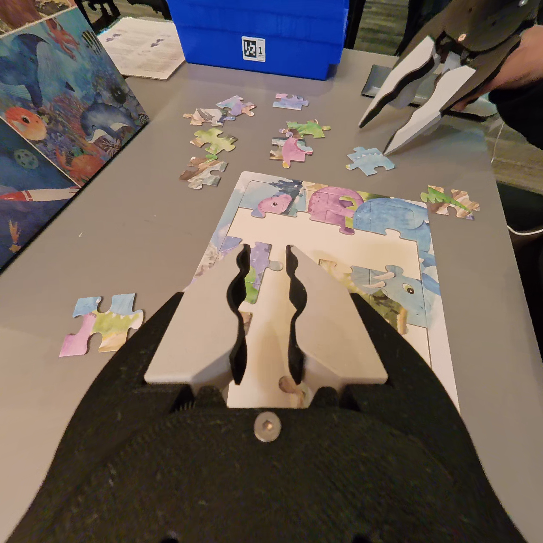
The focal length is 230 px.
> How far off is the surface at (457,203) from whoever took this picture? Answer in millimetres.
262 mm
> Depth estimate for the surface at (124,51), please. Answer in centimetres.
44.4 cm
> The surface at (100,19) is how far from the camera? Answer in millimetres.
1893 mm
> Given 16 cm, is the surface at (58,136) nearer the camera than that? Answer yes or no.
no
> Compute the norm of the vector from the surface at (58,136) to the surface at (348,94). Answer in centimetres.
41.3 cm
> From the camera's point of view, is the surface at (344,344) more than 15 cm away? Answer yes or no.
no
